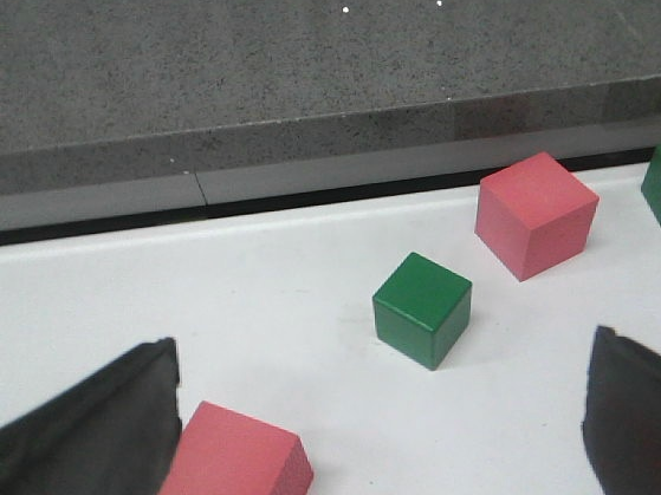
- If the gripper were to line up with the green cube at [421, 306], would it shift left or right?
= right
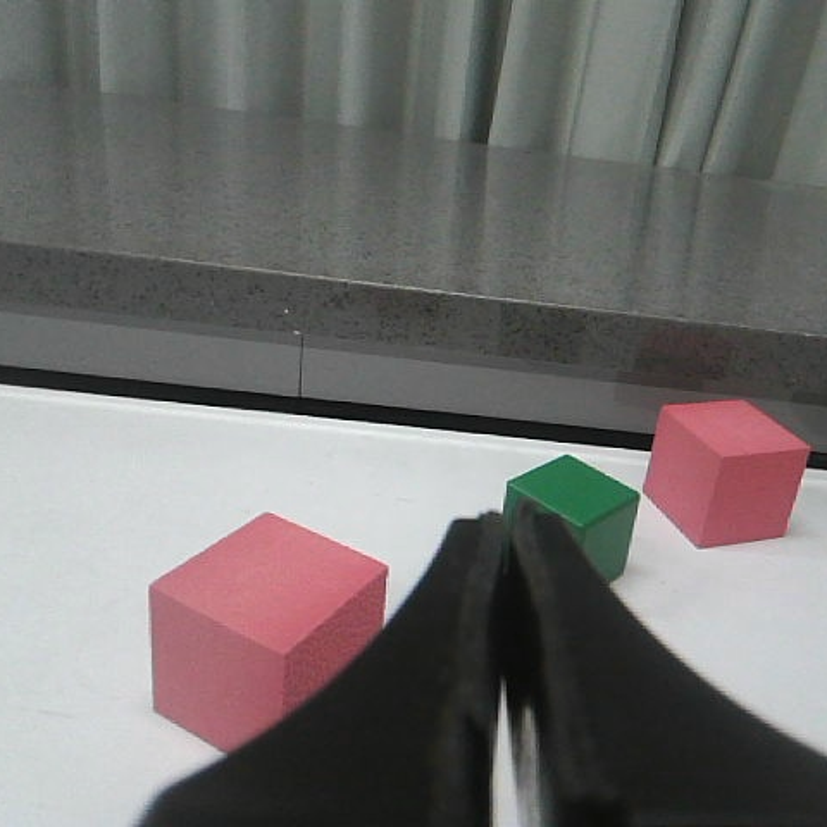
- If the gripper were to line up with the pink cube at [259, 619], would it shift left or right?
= left
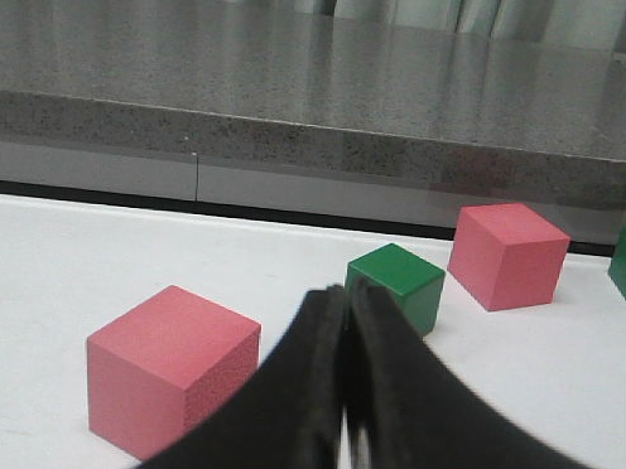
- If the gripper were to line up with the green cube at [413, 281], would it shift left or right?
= right
